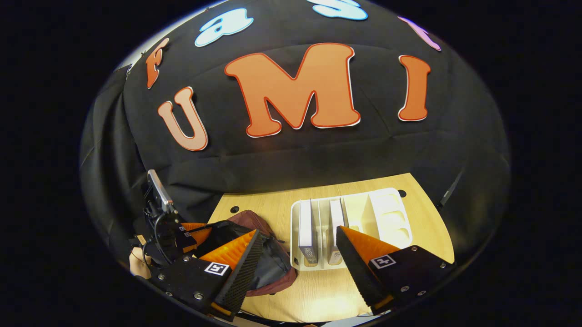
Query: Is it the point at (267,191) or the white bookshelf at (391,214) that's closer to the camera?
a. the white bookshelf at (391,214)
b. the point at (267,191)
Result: a
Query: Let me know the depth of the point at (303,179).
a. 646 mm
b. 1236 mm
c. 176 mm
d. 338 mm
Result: a
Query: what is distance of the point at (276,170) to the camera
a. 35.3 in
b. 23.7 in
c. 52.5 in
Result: b
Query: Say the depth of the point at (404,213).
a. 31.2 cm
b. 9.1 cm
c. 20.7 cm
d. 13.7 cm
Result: a
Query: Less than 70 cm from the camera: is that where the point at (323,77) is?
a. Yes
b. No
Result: a
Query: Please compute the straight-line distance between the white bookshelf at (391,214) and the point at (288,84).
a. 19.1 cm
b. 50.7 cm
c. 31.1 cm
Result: b
